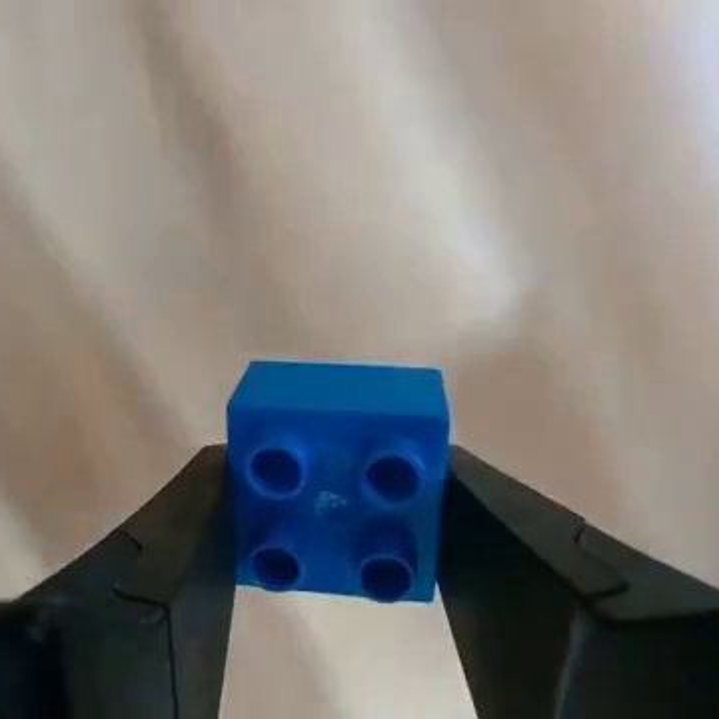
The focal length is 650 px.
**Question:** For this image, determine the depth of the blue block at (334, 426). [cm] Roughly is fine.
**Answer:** 9 cm

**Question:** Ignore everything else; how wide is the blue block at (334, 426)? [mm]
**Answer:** 30 mm

